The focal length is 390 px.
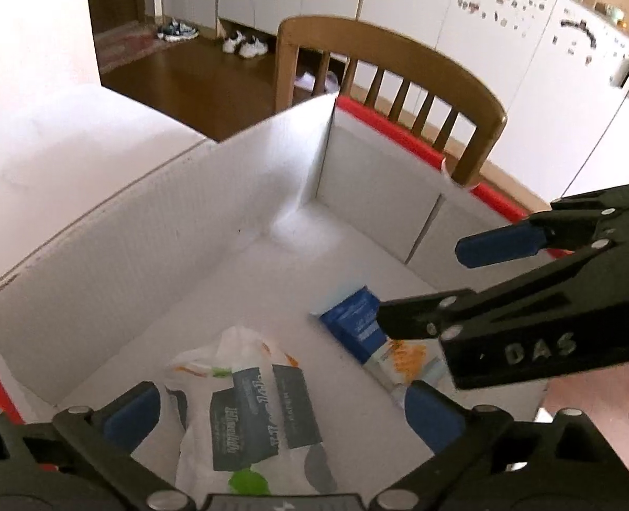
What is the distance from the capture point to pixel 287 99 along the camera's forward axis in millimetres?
766

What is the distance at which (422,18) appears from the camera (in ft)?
4.830

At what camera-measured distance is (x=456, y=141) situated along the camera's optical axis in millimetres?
1749

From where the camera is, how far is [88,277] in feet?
0.573

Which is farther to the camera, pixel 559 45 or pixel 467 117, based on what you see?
pixel 559 45

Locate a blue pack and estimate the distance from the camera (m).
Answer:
[353,320], 0.261 m

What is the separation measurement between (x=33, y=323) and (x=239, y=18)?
8.138 ft

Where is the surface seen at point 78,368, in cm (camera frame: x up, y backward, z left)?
(-6.7, -19.8, 14.3)

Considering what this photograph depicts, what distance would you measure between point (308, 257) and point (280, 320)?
0.199 feet

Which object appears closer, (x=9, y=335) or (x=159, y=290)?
(x=9, y=335)

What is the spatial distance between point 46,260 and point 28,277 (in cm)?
1.2

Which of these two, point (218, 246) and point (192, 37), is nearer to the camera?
point (218, 246)

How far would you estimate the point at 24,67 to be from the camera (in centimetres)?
81.0

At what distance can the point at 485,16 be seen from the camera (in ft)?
4.241

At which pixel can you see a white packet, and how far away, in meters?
(245, 404), 0.173 meters

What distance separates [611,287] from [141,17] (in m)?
3.311

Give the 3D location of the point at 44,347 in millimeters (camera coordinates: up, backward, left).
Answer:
(-46, -165, 142)

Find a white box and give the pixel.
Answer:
[130,236]

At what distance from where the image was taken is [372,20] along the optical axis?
5.331 feet

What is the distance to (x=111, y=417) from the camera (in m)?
0.091
